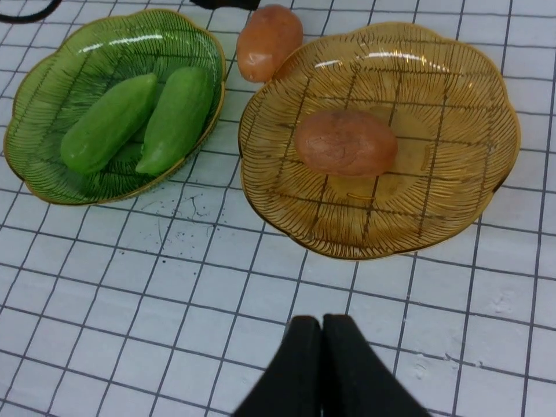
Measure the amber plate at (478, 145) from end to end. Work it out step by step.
Real span ~ 24.8 cm
Edges: (240, 177), (513, 107)
Span in pixels = sqrt((513 - 240)**2 + (177 - 107)**2) = 282 px
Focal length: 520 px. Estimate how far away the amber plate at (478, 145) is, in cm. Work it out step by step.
Distance from the camera = focal length * real span / span in pixels = 520 * 24.8 / 282 = 45.7 cm
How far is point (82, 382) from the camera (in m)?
0.472
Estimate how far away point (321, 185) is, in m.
0.502
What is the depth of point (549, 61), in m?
0.510
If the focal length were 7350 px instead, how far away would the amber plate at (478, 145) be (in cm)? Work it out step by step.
Distance from the camera = focal length * real span / span in pixels = 7350 * 24.8 / 282 = 646.4 cm
